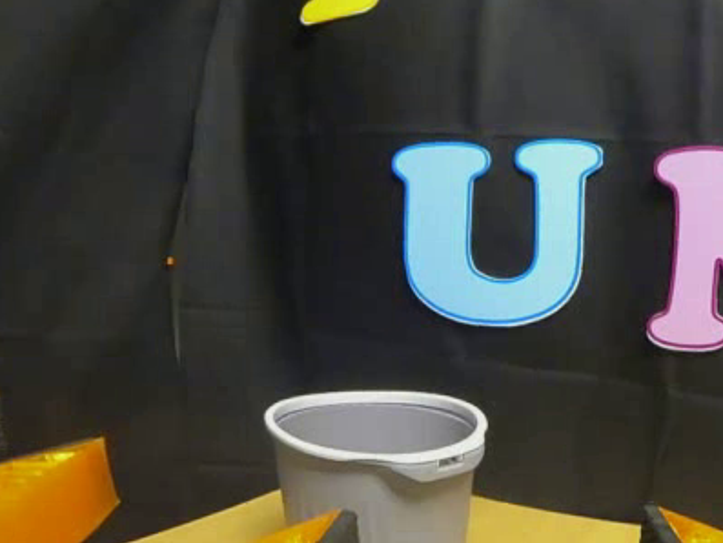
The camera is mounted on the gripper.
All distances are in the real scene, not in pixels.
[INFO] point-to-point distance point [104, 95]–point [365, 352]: 95 centimeters
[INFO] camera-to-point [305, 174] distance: 138 centimeters
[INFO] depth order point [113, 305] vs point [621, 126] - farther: point [113, 305]
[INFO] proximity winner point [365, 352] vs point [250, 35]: point [365, 352]
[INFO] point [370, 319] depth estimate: 125 centimeters
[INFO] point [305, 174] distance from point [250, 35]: 56 centimeters
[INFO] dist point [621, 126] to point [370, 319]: 68 centimeters
